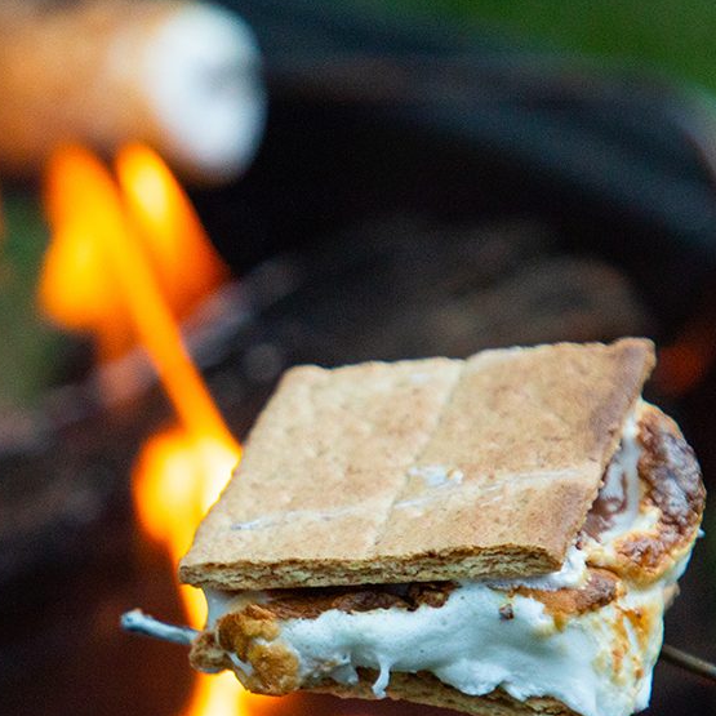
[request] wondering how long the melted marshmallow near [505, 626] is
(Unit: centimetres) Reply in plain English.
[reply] The length of the melted marshmallow near [505, 626] is about 5.5 cm.
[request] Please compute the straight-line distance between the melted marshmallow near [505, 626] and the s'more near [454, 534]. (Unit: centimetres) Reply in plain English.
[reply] The real-world distance between the melted marshmallow near [505, 626] and the s'more near [454, 534] is approximately 1.5 cm.
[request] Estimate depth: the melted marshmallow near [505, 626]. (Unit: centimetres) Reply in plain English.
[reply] The distance from the camera to the melted marshmallow near [505, 626] is 32.9 cm.
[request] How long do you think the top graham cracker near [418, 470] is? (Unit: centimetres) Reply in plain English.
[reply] The actual length of the top graham cracker near [418, 470] is close to 5.9 cm.
